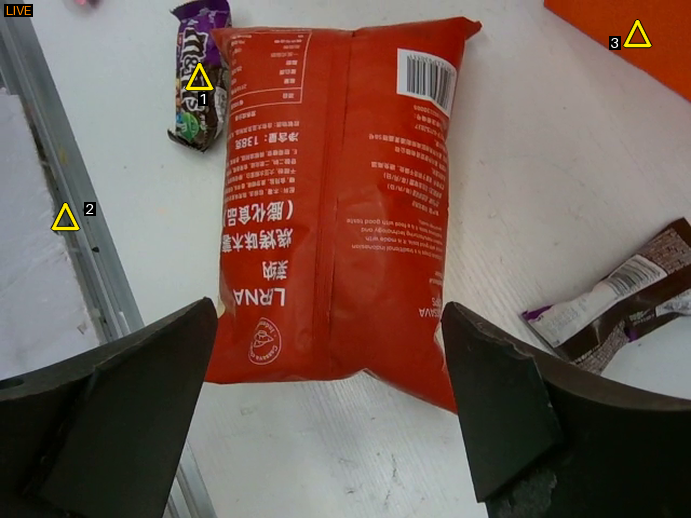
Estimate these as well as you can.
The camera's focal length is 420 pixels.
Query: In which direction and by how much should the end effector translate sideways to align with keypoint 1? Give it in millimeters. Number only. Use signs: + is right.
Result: -112
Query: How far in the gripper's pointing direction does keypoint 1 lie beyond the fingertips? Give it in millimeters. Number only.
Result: 247
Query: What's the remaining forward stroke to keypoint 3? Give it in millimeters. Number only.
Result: 205
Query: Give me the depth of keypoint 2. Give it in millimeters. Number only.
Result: 390
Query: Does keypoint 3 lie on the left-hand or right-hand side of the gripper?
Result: right
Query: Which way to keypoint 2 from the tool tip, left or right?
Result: left
